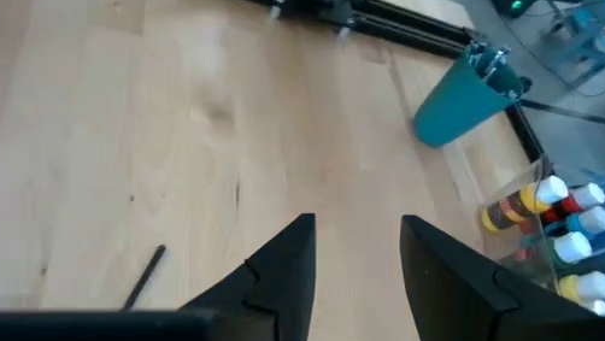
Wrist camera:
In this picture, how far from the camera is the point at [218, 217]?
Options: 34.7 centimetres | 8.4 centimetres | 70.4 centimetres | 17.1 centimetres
34.7 centimetres
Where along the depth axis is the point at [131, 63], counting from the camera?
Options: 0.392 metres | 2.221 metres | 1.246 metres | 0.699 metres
0.392 metres
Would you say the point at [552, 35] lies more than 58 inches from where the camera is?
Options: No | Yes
Yes
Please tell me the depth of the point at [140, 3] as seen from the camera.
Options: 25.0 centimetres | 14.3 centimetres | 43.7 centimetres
43.7 centimetres
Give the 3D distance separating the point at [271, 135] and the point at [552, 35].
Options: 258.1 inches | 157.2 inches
157.2 inches
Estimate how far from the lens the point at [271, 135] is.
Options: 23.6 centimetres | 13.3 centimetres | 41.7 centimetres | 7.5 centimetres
41.7 centimetres
